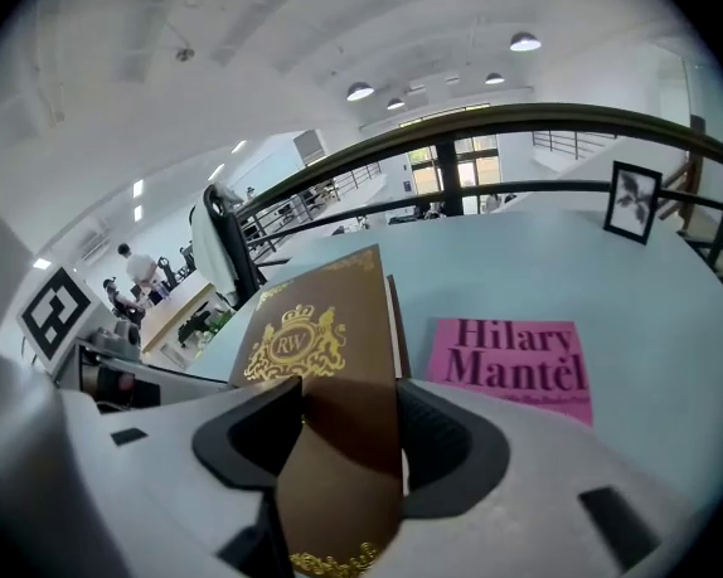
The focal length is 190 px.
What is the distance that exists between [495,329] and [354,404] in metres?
0.178

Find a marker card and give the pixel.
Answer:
(631,202)

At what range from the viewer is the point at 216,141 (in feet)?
6.710

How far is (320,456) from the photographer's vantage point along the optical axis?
0.092m

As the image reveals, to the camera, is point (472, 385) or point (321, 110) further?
point (321, 110)

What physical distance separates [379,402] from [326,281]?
101 mm

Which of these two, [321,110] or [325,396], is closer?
[325,396]

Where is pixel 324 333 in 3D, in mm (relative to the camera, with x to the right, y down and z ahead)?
(-27, 32, 133)

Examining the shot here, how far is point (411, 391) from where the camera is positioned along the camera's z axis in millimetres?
89

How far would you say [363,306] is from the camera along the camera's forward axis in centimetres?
13.3

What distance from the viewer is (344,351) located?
12.1 cm

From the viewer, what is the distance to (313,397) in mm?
112

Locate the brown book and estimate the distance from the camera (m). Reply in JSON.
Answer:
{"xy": [301, 335], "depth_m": 0.139}

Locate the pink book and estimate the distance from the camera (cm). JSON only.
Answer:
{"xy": [515, 360], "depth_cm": 15.3}

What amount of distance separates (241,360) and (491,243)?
0.457 metres

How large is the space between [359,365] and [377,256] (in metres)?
0.088

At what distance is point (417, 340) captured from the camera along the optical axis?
249 millimetres

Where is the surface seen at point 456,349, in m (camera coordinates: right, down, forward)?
(0.104, 0.066, 0.191)

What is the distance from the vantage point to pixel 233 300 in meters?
0.812

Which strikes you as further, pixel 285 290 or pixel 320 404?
pixel 285 290
